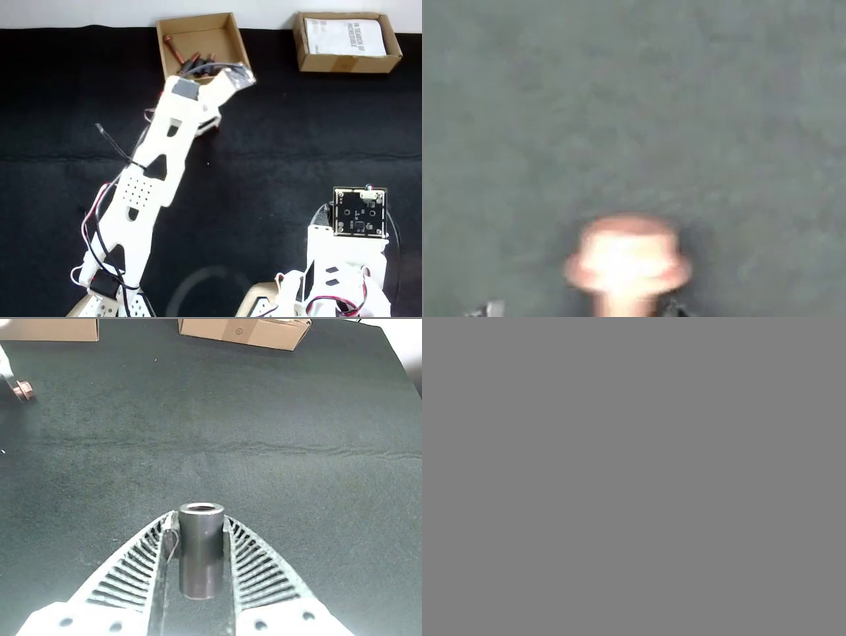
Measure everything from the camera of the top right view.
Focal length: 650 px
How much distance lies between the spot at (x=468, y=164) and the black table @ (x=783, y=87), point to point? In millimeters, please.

68

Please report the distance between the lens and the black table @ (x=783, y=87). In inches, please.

5.4

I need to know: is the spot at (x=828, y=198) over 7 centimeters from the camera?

Yes

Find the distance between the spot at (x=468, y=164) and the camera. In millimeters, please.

143

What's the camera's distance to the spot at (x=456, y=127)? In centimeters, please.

14.2

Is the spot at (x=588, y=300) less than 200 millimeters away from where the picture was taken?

Yes

